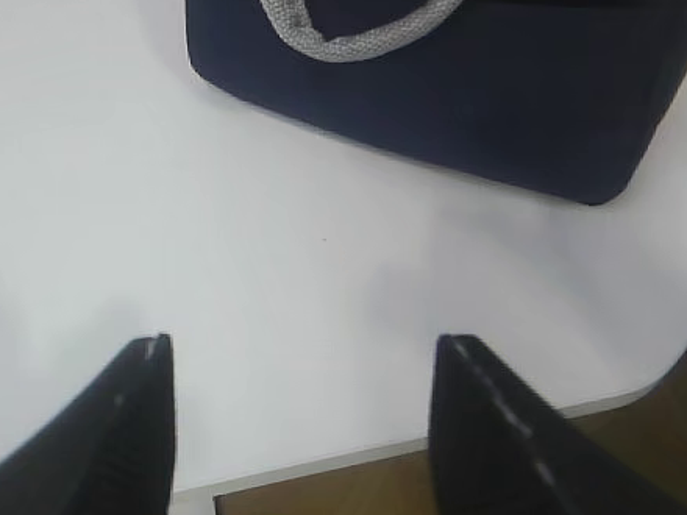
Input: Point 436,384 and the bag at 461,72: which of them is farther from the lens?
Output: I'd go with the bag at 461,72.
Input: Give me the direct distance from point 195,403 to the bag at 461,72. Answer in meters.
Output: approx 0.162 m
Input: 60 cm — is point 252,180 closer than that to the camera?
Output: Yes
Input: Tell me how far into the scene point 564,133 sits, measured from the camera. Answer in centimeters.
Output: Maybe 30.6 cm.
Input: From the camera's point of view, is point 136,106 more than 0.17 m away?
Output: Yes
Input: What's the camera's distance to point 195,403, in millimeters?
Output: It's roughly 292 mm from the lens.
